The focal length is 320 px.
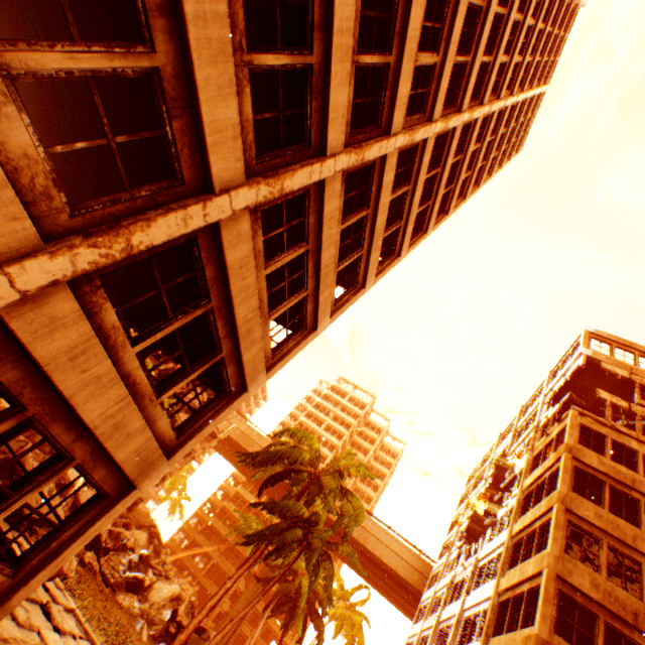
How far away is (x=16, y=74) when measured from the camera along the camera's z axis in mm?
2975

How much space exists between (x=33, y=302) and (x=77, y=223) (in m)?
1.04

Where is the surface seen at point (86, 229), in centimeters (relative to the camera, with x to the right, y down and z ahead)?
(-287, -113, 391)

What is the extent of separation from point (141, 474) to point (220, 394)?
7.80 ft

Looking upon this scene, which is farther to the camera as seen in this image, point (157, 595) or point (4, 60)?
point (157, 595)

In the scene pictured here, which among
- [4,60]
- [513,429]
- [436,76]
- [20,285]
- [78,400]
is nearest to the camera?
[4,60]

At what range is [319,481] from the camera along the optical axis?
17.1 meters

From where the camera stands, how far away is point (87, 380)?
181 inches

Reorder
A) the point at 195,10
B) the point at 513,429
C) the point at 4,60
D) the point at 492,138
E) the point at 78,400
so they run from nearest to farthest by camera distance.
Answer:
the point at 4,60 → the point at 195,10 → the point at 78,400 → the point at 492,138 → the point at 513,429

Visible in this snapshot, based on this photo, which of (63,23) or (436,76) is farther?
(436,76)

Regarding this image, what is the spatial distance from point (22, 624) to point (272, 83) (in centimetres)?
1226

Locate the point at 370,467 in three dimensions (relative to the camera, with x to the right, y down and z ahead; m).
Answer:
(10.98, 33.18, 74.00)

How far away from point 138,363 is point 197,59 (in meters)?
4.42

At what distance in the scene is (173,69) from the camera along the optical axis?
396 centimetres

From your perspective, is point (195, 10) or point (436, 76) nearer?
point (195, 10)

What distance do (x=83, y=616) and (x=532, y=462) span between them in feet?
77.4

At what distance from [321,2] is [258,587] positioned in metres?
47.8

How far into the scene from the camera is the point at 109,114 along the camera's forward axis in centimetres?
607

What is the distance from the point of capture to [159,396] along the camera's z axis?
6090 millimetres

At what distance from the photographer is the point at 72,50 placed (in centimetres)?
321

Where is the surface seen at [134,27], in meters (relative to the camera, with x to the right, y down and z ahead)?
(-2.68, -4.20, 4.59)

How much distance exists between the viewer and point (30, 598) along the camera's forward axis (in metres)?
7.45

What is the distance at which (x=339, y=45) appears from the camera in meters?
5.85
